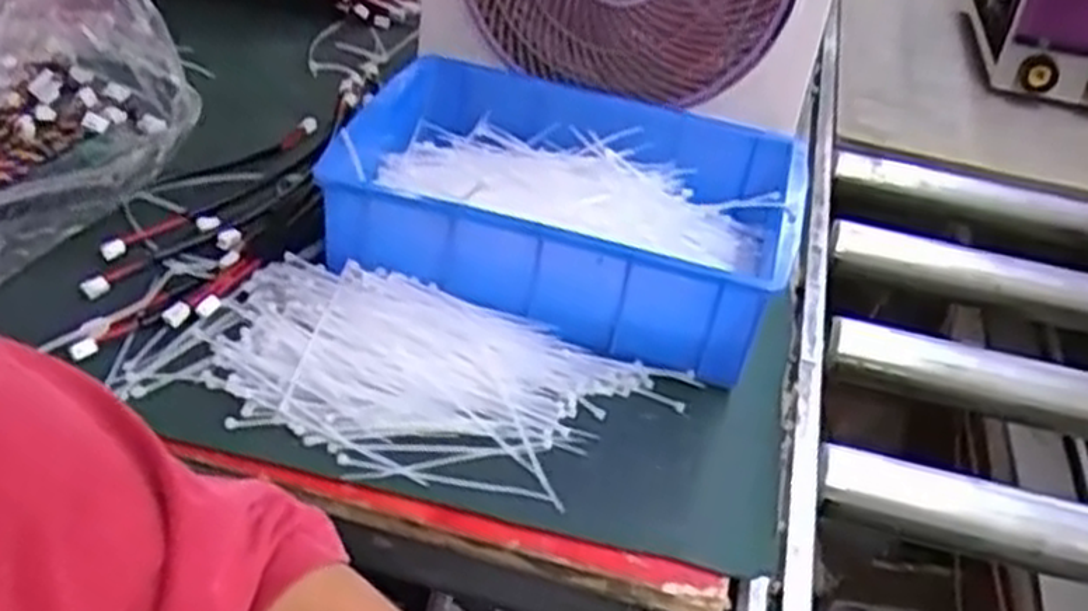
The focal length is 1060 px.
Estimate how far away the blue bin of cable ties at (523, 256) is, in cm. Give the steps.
Endpoints: (326, 147), (789, 278)
Real size ≈ 32.5 cm
Apparent size = √((789 - 326)² + (278 - 147)²) = 481 px
Depth = focal length × real size / apparent size = 1060 × 32.5 / 481 = 71.6 cm
